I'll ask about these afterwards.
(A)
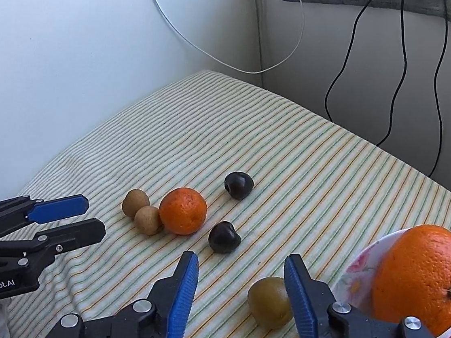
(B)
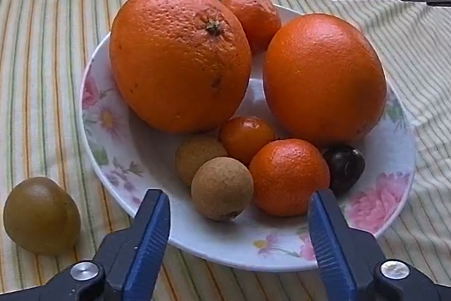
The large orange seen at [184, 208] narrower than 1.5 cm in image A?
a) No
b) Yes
a) No
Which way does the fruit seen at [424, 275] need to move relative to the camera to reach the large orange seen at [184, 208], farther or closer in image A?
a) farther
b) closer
a) farther
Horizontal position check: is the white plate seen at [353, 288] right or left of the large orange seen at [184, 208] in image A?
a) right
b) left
a) right
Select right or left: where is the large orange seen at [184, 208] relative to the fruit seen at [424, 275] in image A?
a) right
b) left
b) left
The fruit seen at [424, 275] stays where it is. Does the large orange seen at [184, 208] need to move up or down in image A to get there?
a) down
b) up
a) down
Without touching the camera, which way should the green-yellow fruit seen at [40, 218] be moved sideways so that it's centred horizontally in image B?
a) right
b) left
a) right
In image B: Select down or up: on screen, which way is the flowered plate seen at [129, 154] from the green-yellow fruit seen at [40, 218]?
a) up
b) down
a) up
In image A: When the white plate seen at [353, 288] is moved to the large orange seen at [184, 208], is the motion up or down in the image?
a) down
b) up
b) up
